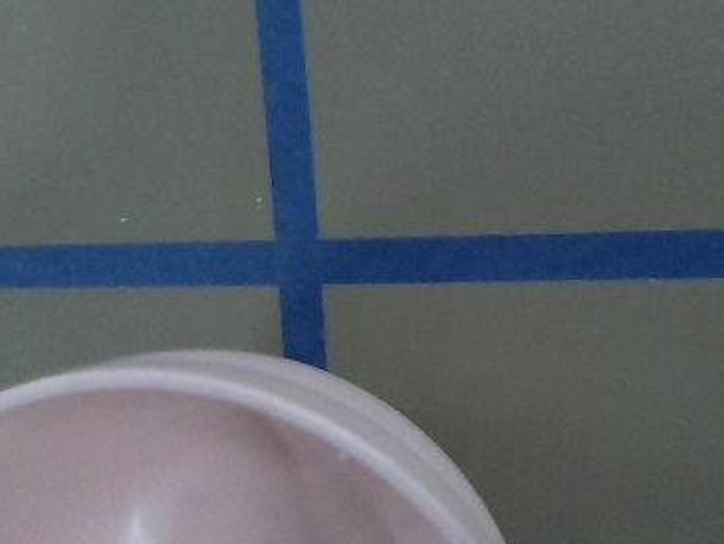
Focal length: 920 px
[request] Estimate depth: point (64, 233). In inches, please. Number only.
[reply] 8.4
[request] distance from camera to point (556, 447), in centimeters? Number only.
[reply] 19.4
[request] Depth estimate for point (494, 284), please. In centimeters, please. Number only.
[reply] 19.0
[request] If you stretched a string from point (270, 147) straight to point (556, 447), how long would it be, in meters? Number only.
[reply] 0.088
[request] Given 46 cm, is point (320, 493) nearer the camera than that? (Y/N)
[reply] Y
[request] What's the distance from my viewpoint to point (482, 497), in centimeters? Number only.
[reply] 19.9
